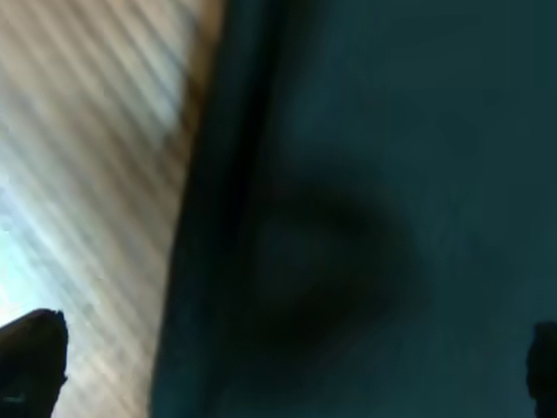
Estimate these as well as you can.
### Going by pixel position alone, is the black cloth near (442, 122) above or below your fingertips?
above

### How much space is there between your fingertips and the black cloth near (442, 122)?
7.2cm

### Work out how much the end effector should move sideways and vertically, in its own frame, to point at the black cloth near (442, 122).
4.1cm right; 2.5cm up

